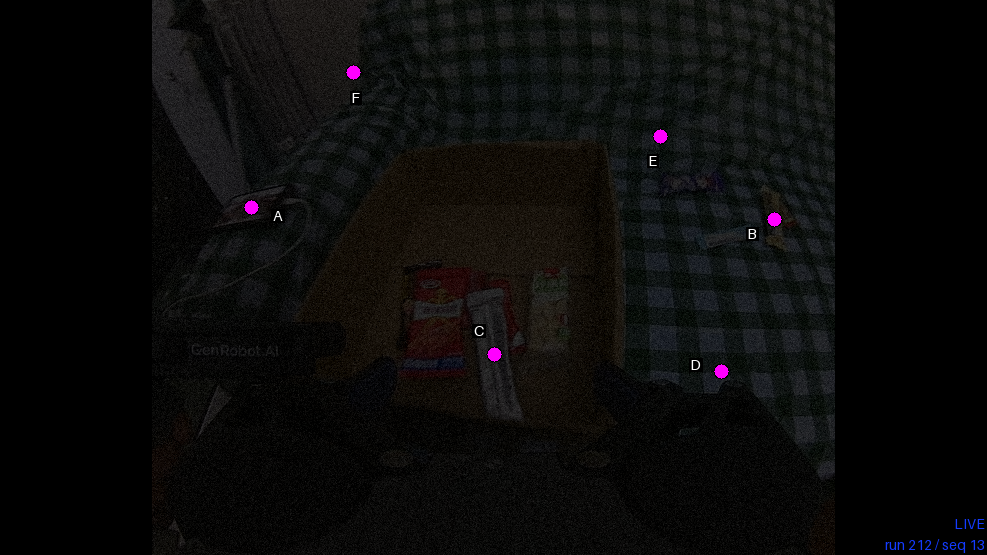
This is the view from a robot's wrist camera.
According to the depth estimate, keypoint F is 78 centimeters from the camera.
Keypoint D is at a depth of 28 centimeters.
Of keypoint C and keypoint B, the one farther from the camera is keypoint B.
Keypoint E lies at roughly 50 centimeters from the camera.
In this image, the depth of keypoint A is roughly 36 centimeters.
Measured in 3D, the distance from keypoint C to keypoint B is 45 centimeters.
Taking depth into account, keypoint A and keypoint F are 67 centimeters apart.
